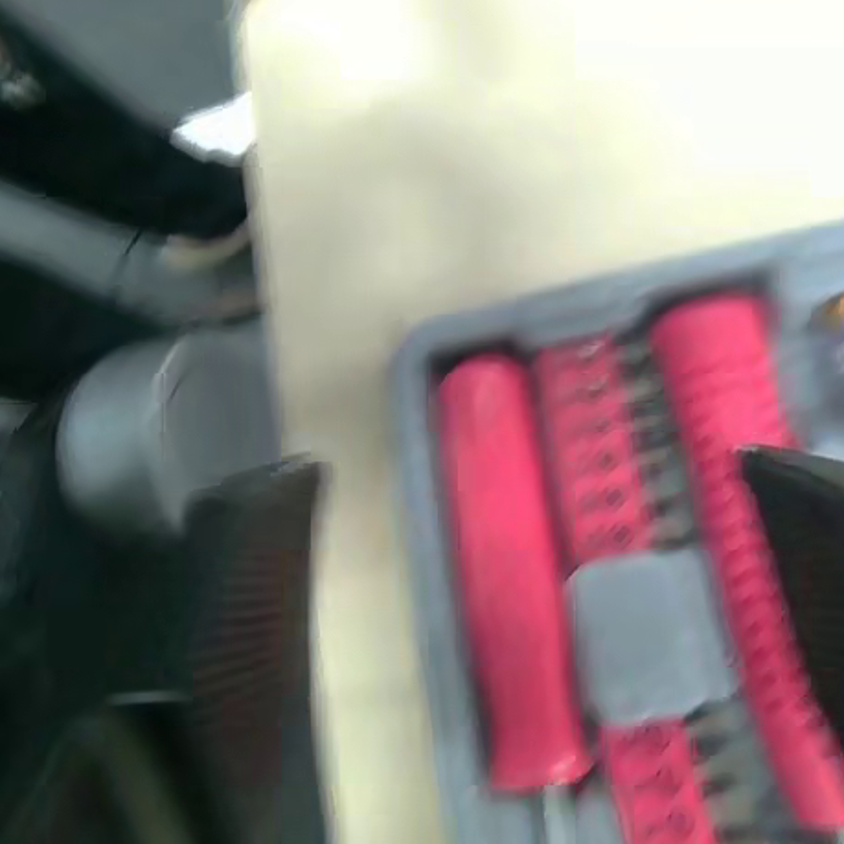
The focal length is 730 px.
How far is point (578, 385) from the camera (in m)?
0.16
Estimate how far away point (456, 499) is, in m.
0.16
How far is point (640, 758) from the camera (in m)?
0.14
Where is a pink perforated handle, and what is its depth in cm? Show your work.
Pixel: (501, 521)
Opposite edges: (474, 357), (543, 785)
Apparent span = √((543 - 474)² + (785 - 357)²) = 434 px
Real span ≈ 8.9 cm
Depth = focal length × real span / apparent span = 730 × 8.9 / 434 = 15.0 cm
